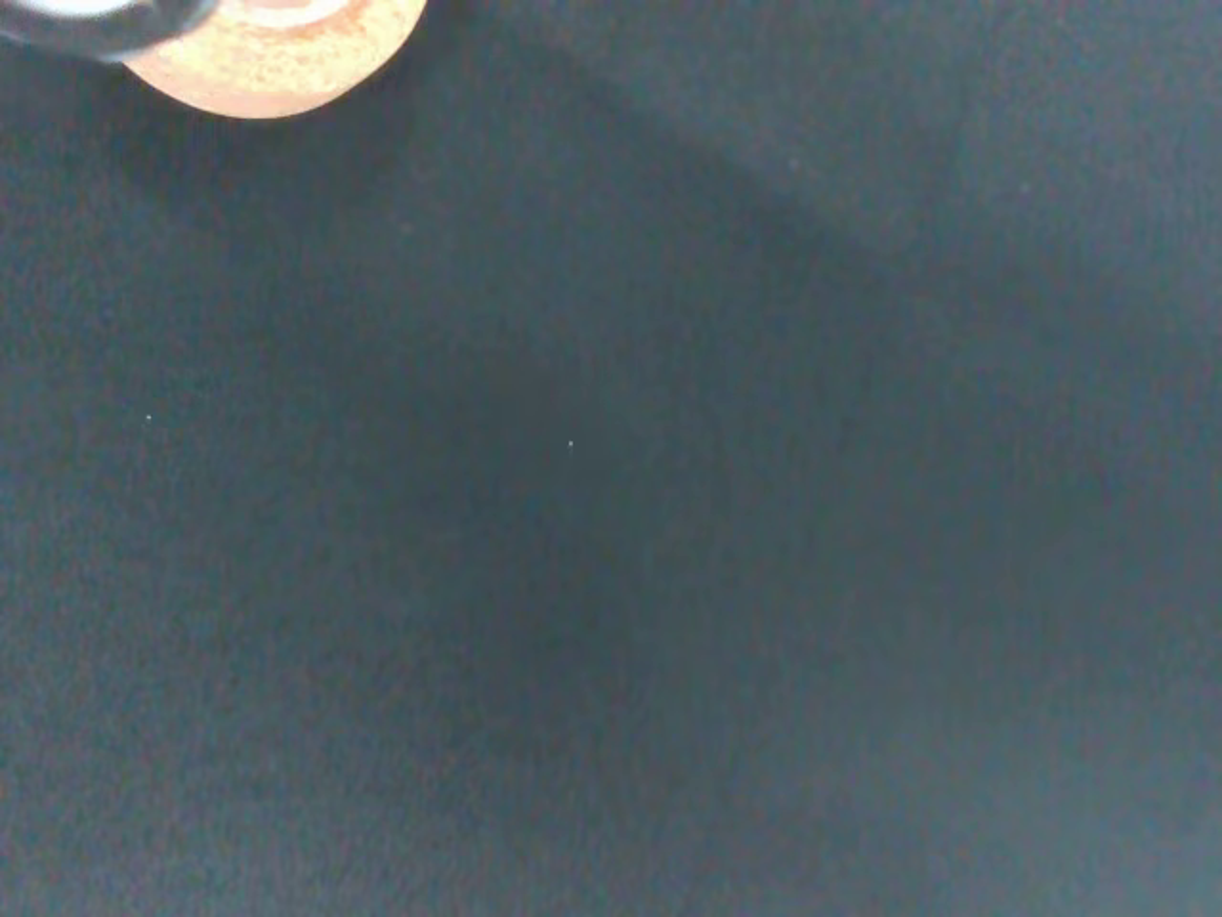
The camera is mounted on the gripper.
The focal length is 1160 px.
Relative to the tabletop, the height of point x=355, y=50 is 2.8cm.
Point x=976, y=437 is 0.0cm above the tabletop.
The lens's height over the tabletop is 29.1cm.
